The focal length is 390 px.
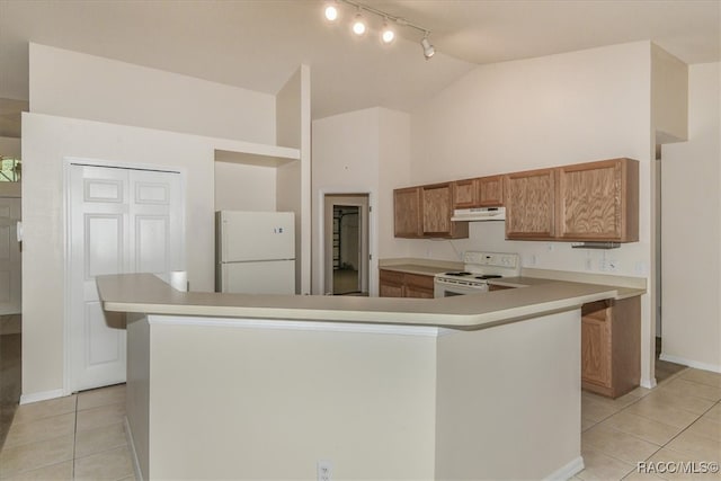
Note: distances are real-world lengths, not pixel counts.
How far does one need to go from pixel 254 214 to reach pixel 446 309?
2.83 metres

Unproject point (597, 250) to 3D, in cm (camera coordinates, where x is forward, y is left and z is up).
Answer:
(368, -226, -10)

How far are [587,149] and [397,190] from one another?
2.40m

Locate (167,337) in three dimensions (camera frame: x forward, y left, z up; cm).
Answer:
(176, 88, -44)

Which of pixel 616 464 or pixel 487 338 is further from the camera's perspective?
pixel 616 464

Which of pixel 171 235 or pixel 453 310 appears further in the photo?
pixel 171 235

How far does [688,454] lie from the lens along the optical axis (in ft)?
7.93

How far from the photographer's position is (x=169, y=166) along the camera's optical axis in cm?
365

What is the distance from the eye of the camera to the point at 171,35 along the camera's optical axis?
11.5 ft

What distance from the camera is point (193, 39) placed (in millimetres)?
3578

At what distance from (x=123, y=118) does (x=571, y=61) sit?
4.49 metres

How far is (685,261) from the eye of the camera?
395 cm

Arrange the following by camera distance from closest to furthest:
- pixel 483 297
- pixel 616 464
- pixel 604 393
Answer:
pixel 483 297, pixel 616 464, pixel 604 393

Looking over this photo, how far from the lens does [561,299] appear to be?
1913mm

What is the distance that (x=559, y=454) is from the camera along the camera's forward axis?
83.4 inches

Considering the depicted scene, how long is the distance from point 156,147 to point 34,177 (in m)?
0.94

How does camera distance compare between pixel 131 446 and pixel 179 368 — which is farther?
pixel 131 446

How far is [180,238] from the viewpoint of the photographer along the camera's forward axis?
12.3 feet

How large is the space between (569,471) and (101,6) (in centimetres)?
454

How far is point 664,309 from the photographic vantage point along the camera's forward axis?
414 cm

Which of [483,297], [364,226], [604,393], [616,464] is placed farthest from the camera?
[364,226]

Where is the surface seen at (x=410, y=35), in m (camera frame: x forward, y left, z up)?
(3.68, -0.48, 1.95)

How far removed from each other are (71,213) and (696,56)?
226 inches
